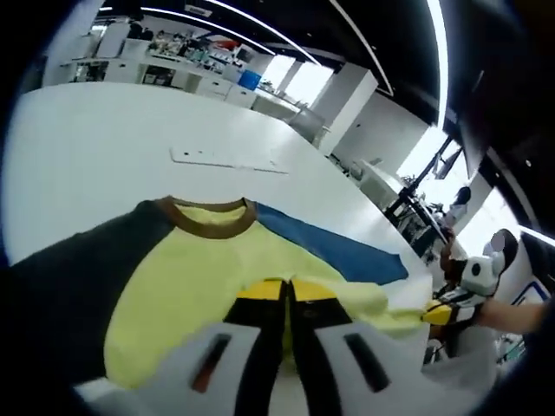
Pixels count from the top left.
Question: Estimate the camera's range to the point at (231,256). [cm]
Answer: 20.1

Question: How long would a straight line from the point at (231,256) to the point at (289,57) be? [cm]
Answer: 769.9

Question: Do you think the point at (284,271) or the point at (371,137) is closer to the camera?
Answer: point at (284,271)

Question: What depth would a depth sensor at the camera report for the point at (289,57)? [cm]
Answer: 539.8

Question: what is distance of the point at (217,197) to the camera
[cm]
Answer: 27.3

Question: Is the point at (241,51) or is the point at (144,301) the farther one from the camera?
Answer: point at (241,51)

